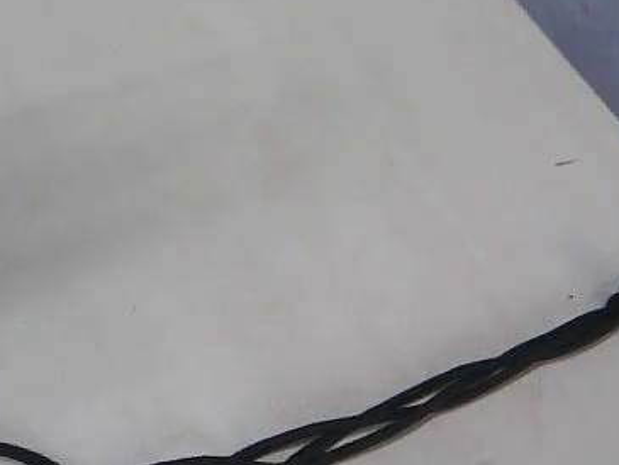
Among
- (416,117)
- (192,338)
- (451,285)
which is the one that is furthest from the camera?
(416,117)

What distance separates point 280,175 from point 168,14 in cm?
15.2

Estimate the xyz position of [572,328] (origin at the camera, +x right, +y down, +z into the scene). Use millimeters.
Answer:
(166, 60, 532)

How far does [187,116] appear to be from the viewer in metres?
0.551

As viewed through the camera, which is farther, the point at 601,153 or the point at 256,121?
the point at 601,153

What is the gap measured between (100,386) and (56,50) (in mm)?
235

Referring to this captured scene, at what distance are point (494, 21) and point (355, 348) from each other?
332mm

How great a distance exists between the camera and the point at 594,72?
1031 mm

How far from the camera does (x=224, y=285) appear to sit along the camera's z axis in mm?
493

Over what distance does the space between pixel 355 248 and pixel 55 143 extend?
0.647 feet

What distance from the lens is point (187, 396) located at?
453mm

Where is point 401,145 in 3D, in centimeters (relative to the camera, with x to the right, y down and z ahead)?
(6.5, -6.2, 58.7)

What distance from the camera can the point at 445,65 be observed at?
25.21 inches

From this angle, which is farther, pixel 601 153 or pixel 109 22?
pixel 601 153

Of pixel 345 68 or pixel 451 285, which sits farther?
pixel 345 68

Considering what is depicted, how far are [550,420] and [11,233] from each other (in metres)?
0.332

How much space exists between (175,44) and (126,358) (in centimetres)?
23.6

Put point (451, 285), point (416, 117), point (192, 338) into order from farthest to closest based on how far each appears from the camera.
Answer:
point (416, 117)
point (451, 285)
point (192, 338)

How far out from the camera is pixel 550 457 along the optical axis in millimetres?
491

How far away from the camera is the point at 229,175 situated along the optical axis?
53.5 centimetres

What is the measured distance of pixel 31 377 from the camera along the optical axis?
1.435 ft

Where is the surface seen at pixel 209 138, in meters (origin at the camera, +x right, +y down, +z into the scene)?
(-0.066, -0.062, 0.546)

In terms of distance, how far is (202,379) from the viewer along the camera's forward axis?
1.510 ft
